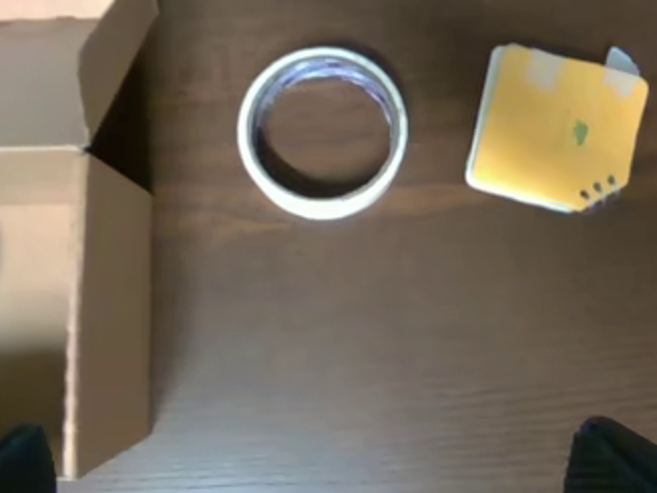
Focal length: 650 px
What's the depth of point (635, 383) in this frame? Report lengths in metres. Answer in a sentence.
Point (635, 383) sits 0.350 metres from the camera.
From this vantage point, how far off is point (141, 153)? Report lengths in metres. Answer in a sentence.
From where the picture was taken, point (141, 153) is about 0.370 metres away.
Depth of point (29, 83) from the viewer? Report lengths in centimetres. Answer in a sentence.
Seen from the camera, point (29, 83) lies at a depth of 30.7 centimetres.
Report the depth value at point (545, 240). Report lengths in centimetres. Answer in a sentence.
The depth of point (545, 240) is 35.9 centimetres.
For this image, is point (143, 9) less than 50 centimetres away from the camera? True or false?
True
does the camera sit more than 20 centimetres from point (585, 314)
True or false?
True
